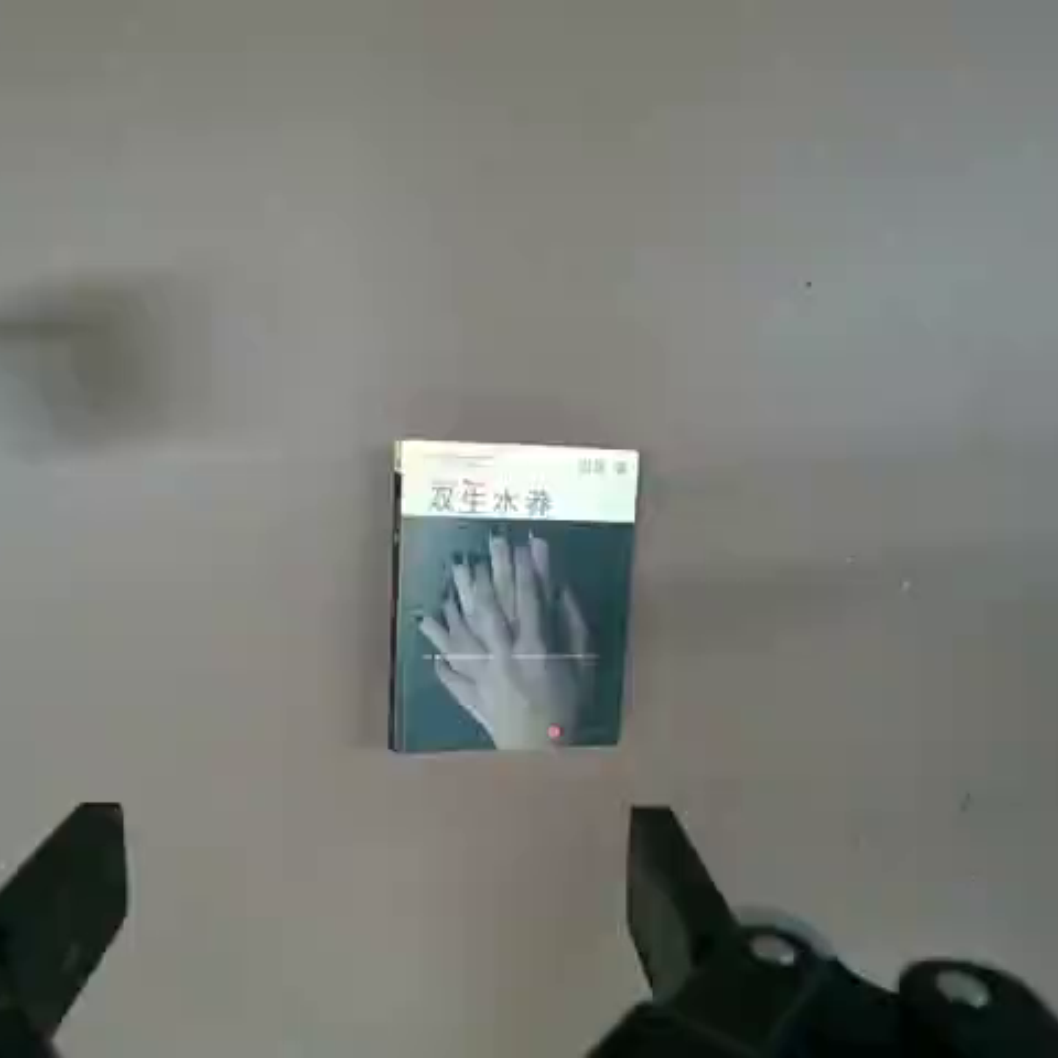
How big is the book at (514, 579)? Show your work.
Actual span ~ 20.8 cm
Edges: (511, 748), (517, 446)
Apparent span = sqrt((517 - 511)**2 + (748 - 446)**2) = 302 px
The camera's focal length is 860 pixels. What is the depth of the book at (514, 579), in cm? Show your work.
Depth = focal length * actual span / apparent span = 860 * 20.8 / 302 = 59.2 cm
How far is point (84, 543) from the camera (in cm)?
60.4
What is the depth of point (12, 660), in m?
0.616
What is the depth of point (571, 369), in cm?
58.9
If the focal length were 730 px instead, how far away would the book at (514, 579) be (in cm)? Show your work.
Depth = focal length * actual span / apparent span = 730 * 20.8 / 302 = 50.3 cm
